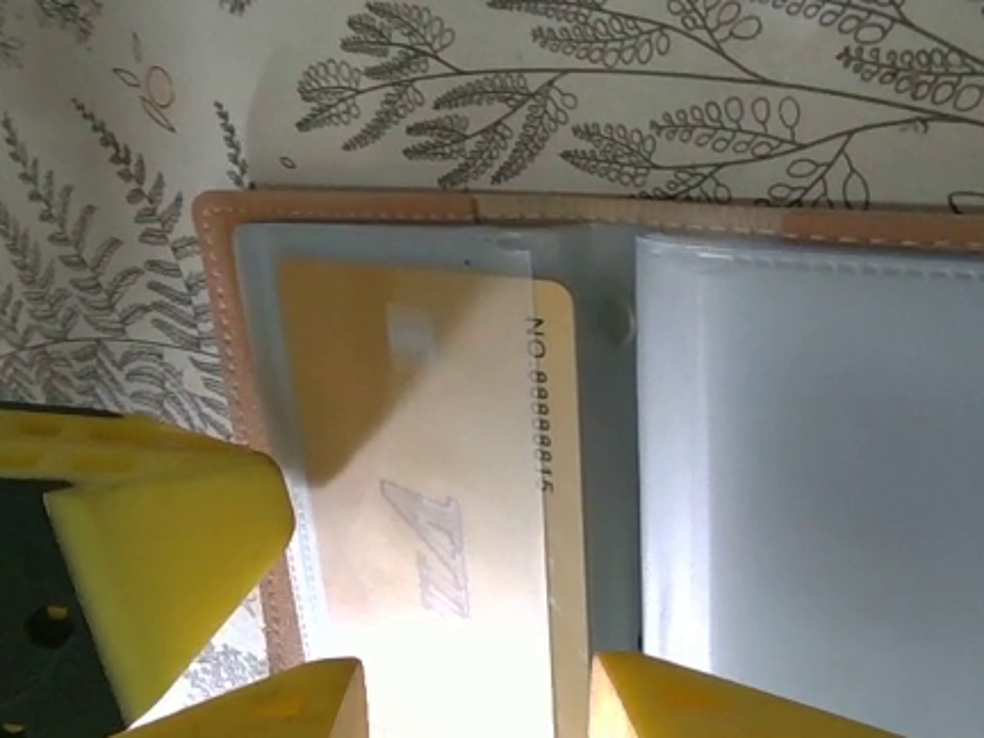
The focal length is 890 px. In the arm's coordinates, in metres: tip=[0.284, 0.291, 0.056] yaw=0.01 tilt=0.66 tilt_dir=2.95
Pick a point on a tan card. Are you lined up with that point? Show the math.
Tan card: at (440, 474)
Going straight down, the gripper lands at: (633, 556)
Gap right in the picture ≈ -0.030 m
Gap up in the picture ≈ 0.005 m
Picture right, in the arm's axes = (cos(yaw), sin(yaw)) = (cos(0.01), sin(0.01)) = (1.000, 0.010)
Picture up, in the arm's axes = (-sin(yaw), cos(yaw)) = (-0.010, 1.000)
Move = gap right × picture right + gap up × picture up = -0.030 × (1.000, 0.010) + 0.005 × (-0.010, 1.000) = (-0.030, 0.005) m
Target = tip + move = (0.284, 0.291) + (-0.030, 0.005) = (0.254, 0.296) m
Length of the move = √((-0.030)² + 0.005²) = 0.030 m
Lined up (within 0.02 m)? 0.030 ≥ 0.02, so no
